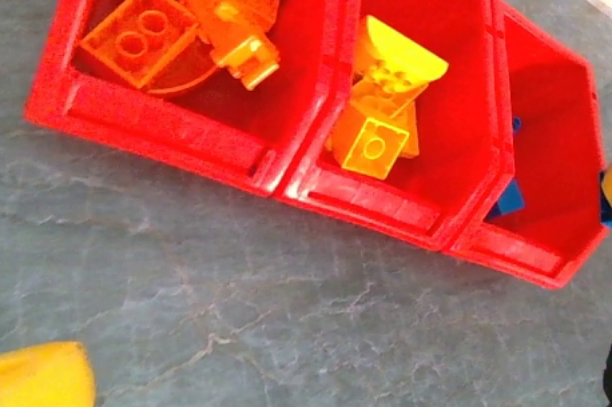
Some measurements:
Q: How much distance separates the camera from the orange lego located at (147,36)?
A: The distance from the camera to the orange lego located at (147,36) is 24.5 centimeters.
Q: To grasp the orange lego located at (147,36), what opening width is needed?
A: For the orange lego located at (147,36), the width is 3.4 centimeters.
